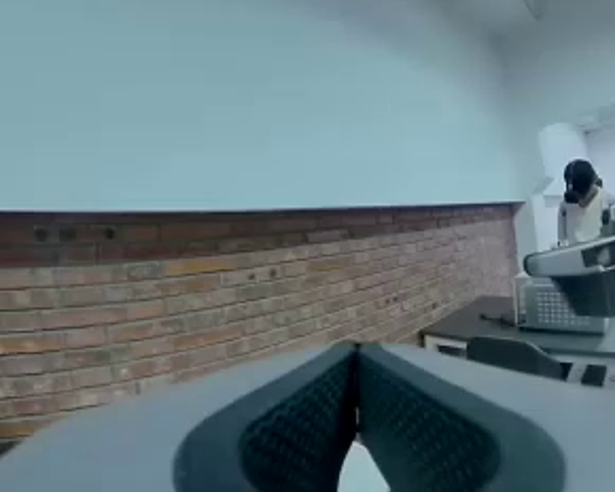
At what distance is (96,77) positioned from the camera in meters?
0.716

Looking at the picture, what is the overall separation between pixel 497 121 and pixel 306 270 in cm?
213.4

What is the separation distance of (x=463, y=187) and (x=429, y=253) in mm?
472

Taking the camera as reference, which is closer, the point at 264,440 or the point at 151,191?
the point at 264,440

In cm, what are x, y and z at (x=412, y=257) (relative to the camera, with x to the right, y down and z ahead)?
(56.6, 7.3, 168.5)

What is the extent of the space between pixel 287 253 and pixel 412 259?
30.86 inches

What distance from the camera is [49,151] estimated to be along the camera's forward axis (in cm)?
67.0

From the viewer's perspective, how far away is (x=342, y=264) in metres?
1.400

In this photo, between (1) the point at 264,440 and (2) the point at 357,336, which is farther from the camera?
(2) the point at 357,336

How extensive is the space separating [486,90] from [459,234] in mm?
1288

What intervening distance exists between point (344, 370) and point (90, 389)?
1052 millimetres

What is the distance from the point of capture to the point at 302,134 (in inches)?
43.78

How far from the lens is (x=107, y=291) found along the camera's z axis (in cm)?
88.3

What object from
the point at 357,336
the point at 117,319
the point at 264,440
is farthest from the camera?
the point at 357,336

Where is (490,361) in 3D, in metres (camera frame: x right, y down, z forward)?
(0.796, 0.542, 1.282)

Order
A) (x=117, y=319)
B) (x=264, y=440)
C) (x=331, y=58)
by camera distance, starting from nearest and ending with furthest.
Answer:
(x=264, y=440), (x=117, y=319), (x=331, y=58)

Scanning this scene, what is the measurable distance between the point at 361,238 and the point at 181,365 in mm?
906

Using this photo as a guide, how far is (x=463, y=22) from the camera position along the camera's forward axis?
2033 mm

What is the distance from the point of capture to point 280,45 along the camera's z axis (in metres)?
1.053

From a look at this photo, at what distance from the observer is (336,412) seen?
103mm

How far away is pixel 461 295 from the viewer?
198.0cm

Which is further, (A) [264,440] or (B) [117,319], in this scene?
(B) [117,319]

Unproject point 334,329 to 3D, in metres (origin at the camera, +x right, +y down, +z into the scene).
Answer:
(0.108, 0.358, 1.360)
